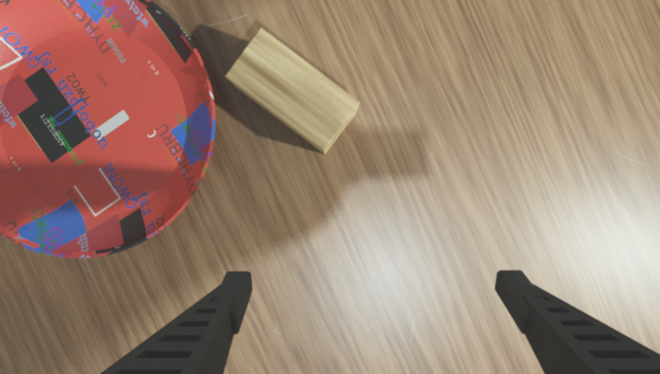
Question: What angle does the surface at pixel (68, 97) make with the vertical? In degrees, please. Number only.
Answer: 90

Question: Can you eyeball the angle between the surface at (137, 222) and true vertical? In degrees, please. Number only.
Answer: 53

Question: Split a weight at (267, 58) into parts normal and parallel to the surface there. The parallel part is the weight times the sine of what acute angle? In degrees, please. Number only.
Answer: 0

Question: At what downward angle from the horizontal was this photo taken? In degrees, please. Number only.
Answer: 88

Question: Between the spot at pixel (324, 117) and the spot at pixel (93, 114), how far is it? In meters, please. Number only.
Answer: 0.131

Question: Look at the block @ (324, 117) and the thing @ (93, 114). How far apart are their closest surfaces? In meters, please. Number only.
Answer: 0.011

